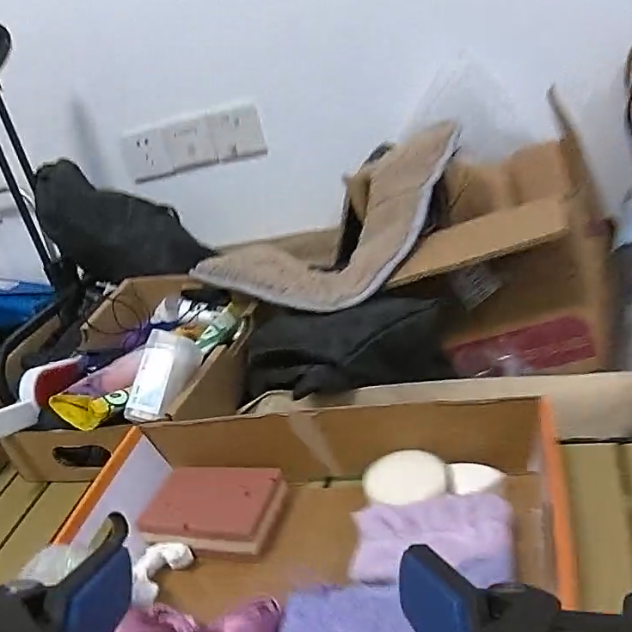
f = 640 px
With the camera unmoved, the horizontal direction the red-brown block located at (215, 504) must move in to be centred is right.
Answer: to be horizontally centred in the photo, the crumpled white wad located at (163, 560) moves right.
